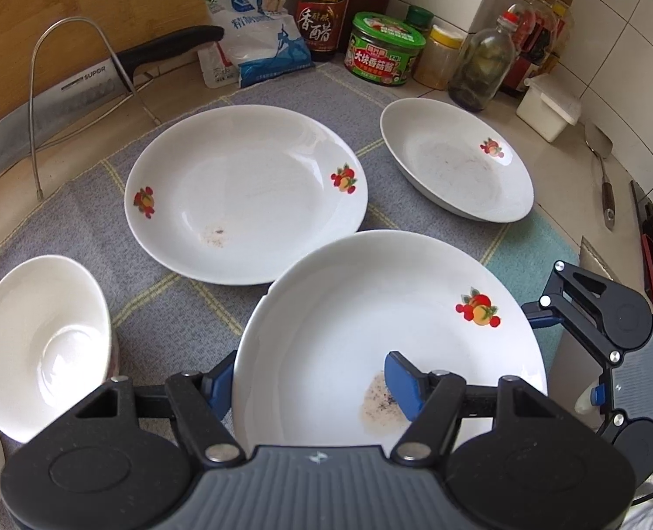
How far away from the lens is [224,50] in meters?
0.314

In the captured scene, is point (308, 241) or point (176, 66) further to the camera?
point (176, 66)

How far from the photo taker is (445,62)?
0.395 metres

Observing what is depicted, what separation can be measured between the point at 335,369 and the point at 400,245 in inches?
2.84

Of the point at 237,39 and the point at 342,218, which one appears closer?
the point at 342,218

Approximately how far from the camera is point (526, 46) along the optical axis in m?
0.425

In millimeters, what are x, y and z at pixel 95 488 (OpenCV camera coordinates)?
(-43, 41, 38)

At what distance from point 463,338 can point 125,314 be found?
21.7cm

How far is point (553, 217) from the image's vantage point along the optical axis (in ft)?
1.120

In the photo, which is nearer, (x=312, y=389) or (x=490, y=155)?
(x=312, y=389)

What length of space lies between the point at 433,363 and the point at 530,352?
0.060 meters

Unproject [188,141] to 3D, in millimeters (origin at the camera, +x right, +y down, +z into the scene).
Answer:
(-118, -108, 250)

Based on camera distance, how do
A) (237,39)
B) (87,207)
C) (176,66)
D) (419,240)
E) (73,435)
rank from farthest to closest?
(176,66) → (237,39) → (87,207) → (419,240) → (73,435)

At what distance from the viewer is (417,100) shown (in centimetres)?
32.9

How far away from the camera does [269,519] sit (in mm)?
41

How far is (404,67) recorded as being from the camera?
37.8 cm

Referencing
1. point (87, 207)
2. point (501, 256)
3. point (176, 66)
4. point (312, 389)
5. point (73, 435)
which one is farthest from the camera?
point (176, 66)

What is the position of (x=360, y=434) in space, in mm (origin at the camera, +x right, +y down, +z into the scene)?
(17, 83, 143)

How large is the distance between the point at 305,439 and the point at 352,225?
5.63 inches

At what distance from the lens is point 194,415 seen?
0.070m

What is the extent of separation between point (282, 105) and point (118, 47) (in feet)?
0.636

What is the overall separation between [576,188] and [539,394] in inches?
19.78

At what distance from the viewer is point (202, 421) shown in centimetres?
6.8
